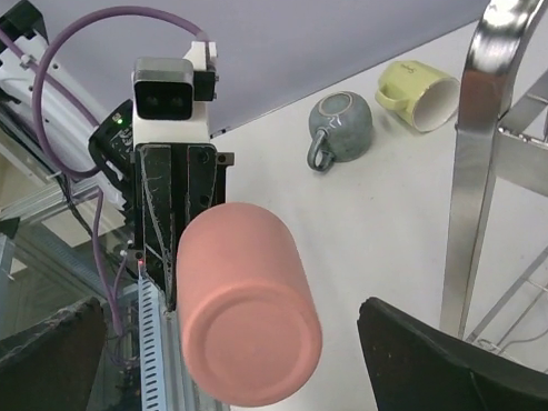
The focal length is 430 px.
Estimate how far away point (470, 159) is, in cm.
21.6
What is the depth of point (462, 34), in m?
0.757
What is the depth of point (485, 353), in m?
0.095
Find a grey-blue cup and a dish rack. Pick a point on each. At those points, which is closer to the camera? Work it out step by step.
Grey-blue cup: pixel (341, 117), depth ≈ 63.9 cm
Dish rack: pixel (544, 310), depth ≈ 47.4 cm
Comparison: 47.4 < 63.9
Closer to the camera: dish rack
